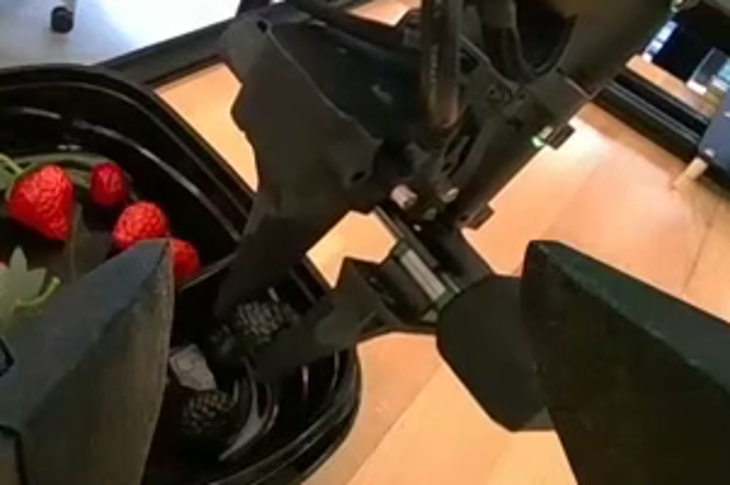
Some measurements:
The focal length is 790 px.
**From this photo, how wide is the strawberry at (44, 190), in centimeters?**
3.0 cm.

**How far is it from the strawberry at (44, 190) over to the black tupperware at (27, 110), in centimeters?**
4.4 cm.

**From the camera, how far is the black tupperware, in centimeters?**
39.0 cm.

